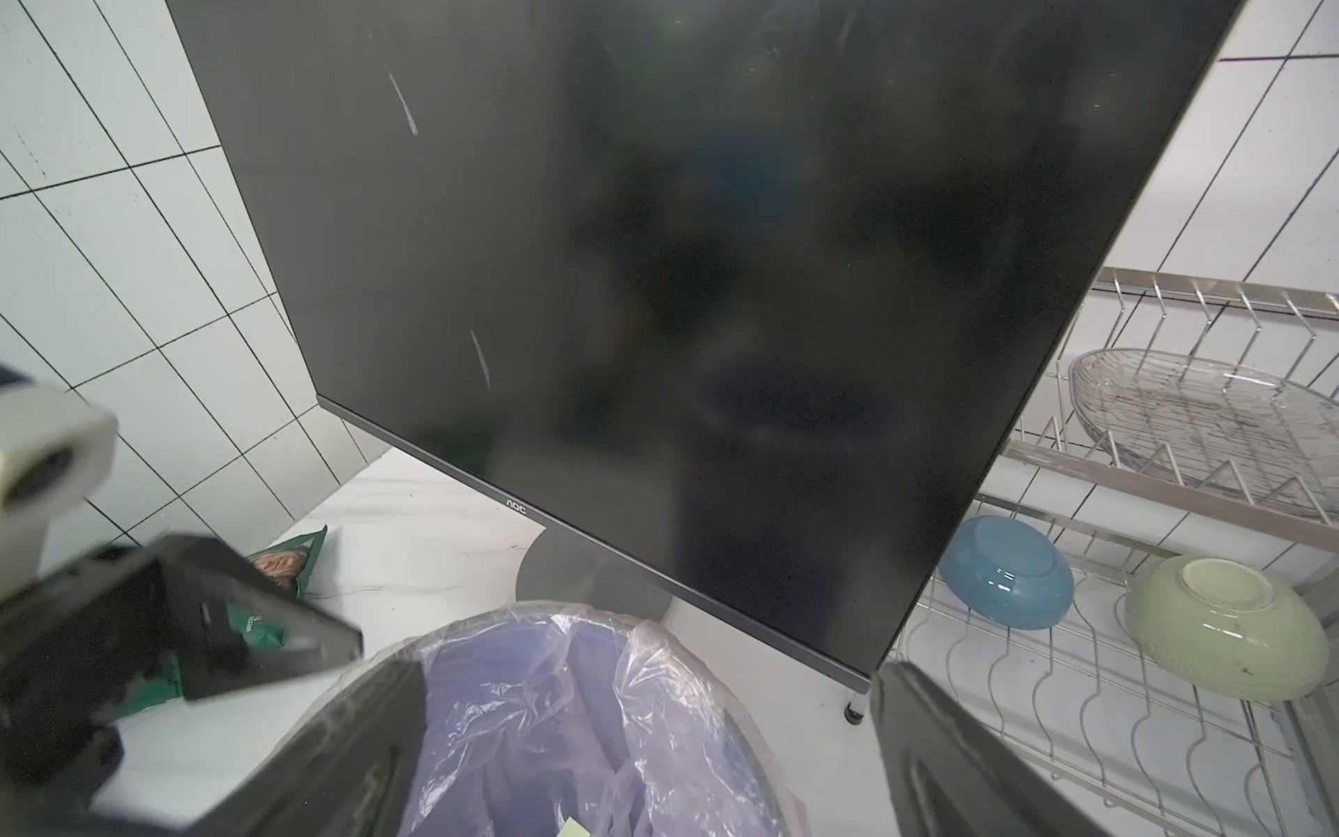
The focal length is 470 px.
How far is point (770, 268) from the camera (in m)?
0.21
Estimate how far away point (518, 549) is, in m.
0.63
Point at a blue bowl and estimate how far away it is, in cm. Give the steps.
Position in the image: (1003, 572)
Opposite edges: (987, 618), (1035, 528)
Size in pixels = sqrt((1035 - 987)^2 + (618 - 528)^2) = 102 px
Real size ≈ 10.2 cm
Distance from the camera = focal length * real size / size in pixels = 470 * 10.2 / 102 = 47.0 cm
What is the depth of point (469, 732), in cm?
26.5
